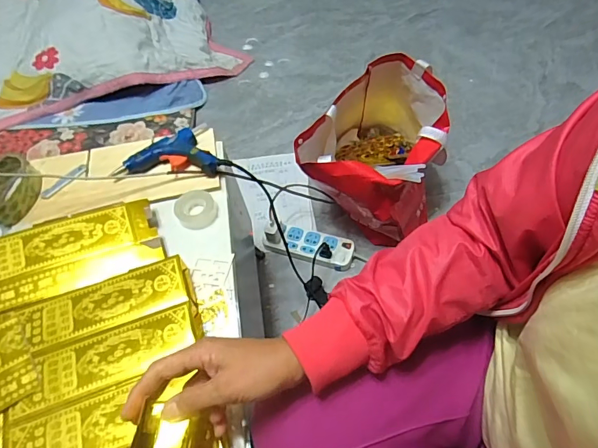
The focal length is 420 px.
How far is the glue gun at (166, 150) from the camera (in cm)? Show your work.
Edges: (124, 160), (224, 163)
Physical size ≈ 14.9 cm
Apparent size = √((224 - 124)² + (163 - 160)²) = 100 px
Distance from the camera = focal length × physical size / apparent size = 420 × 14.9 / 100 = 62.6 cm
